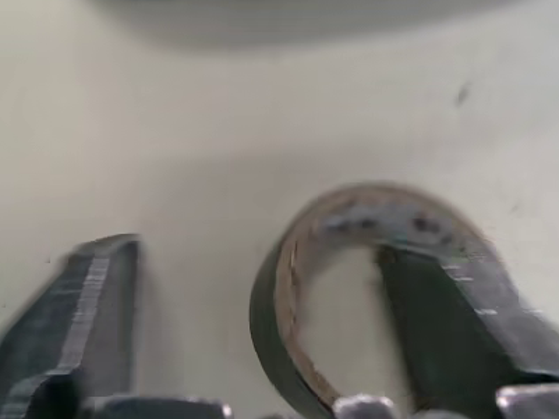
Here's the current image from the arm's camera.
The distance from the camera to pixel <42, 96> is 4.3 inches.
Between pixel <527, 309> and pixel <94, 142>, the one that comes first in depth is pixel <527, 309>.
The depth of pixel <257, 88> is 4.8 inches.
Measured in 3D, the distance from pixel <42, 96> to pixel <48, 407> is 2.8 inches.
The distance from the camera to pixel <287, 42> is 5.0 inches.
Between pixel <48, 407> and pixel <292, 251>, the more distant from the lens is pixel <292, 251>.
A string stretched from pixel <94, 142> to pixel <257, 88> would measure 1.5 inches.
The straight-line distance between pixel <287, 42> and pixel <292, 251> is 2.0 inches.
